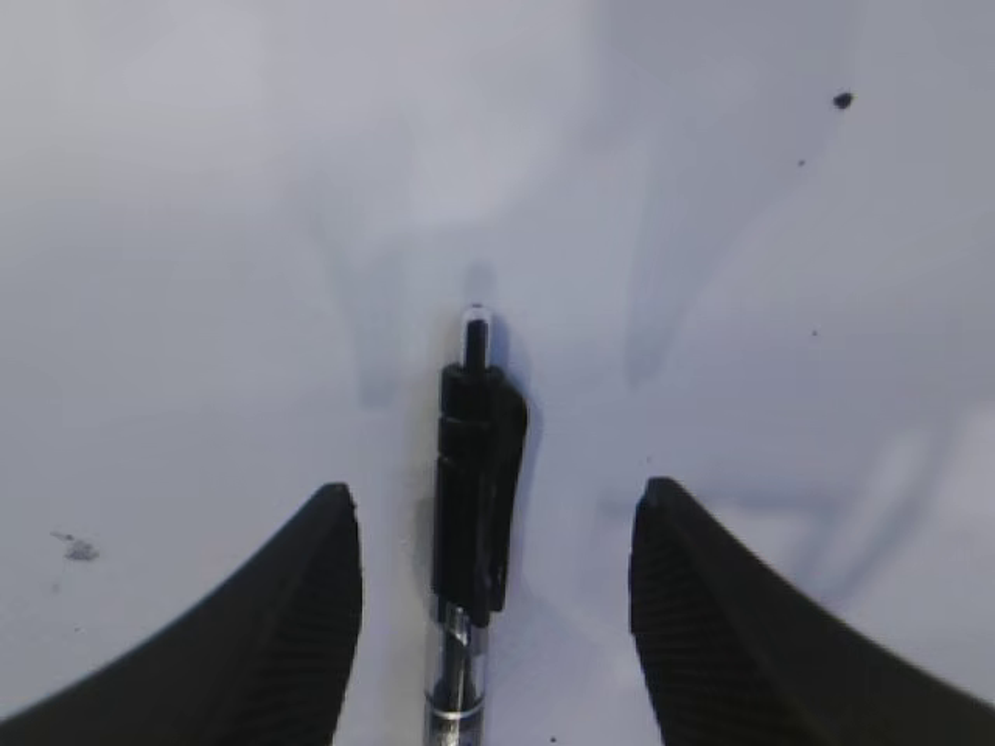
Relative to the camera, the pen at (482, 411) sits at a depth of 132 millimetres.
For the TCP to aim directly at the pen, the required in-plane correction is 1 millimetre left and 8 millimetres up.
